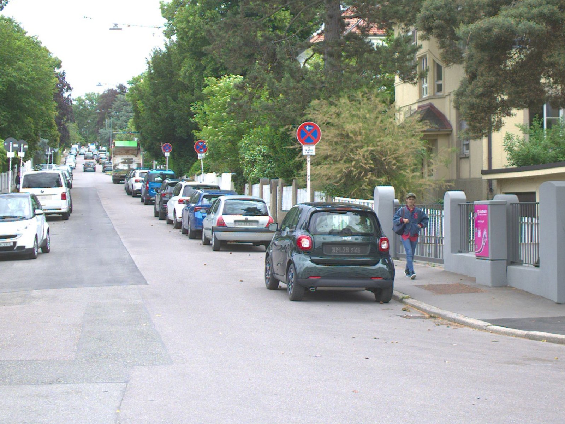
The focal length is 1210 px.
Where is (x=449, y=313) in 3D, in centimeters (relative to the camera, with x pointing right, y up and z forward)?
(243, -146, 1760)

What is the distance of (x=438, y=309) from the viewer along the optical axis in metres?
18.1

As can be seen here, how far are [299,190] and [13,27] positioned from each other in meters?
28.6

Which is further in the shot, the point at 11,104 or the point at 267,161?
the point at 11,104

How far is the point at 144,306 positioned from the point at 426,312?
423 centimetres

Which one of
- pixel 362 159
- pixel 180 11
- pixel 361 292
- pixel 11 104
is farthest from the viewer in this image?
pixel 180 11

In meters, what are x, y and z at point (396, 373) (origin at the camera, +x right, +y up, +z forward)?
(1.07, -1.50, 11.32)

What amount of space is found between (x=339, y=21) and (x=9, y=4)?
37.2 metres

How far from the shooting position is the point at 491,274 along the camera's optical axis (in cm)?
2059

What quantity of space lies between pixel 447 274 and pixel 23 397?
14874mm

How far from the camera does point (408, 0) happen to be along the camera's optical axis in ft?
125

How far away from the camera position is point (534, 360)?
42.2 ft

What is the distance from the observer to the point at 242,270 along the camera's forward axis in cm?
2513

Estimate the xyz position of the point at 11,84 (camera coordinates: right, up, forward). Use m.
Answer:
(-14.22, 6.62, 63.31)

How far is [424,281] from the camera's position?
2237 cm

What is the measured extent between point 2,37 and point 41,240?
122 feet

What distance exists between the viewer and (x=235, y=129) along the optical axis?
5186 cm

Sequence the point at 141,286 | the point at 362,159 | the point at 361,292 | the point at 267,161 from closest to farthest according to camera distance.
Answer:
the point at 361,292
the point at 141,286
the point at 362,159
the point at 267,161

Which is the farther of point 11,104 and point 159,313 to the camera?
point 11,104

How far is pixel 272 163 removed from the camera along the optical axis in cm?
4952

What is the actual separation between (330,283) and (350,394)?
869 cm

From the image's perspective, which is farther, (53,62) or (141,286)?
(53,62)

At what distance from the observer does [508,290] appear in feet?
65.8
